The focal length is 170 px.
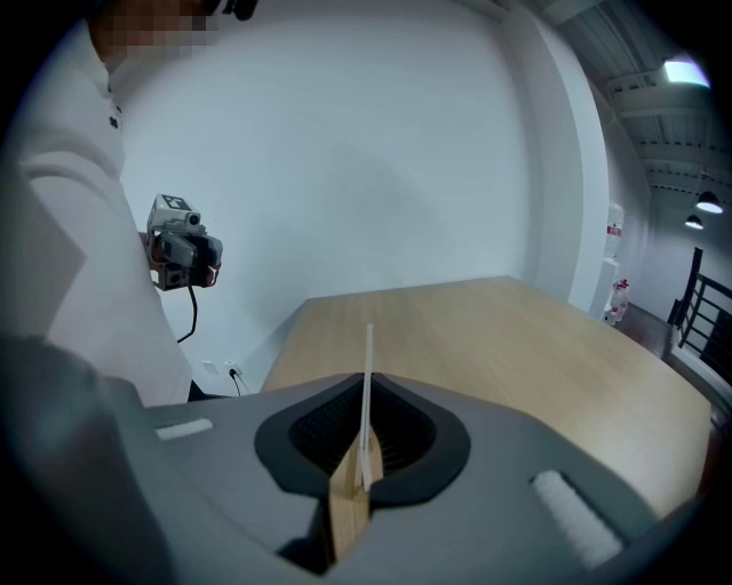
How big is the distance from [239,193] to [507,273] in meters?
1.260

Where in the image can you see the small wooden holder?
(348, 509)

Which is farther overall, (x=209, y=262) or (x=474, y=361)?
(x=474, y=361)

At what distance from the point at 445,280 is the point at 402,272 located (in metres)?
0.206

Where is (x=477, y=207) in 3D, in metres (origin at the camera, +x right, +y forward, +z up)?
(0.465, 0.617, 0.353)

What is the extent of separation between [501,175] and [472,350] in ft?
2.538

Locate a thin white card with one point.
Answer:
[367,378]

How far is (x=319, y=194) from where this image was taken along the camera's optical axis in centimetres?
56.9

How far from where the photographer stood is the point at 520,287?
24.18 inches

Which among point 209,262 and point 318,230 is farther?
point 318,230

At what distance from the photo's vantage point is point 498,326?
422 mm

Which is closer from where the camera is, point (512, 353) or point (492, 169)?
point (512, 353)

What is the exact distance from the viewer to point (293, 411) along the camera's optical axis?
6.1 cm

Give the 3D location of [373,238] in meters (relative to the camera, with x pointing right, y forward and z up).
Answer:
(0.023, 0.638, 0.199)

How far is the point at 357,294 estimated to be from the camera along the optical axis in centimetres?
71.2

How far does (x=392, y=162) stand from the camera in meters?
0.544

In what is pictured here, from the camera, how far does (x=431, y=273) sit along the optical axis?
27.75 inches

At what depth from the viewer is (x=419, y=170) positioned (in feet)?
1.833

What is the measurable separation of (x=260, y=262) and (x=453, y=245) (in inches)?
31.51
